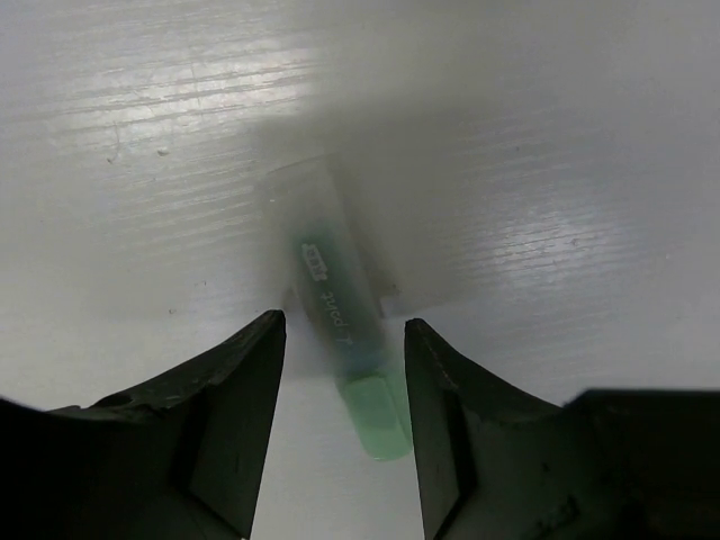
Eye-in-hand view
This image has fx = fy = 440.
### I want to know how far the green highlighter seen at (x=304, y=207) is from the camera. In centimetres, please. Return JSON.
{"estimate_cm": 13.8}

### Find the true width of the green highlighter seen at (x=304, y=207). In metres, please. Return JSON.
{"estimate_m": 0.023}

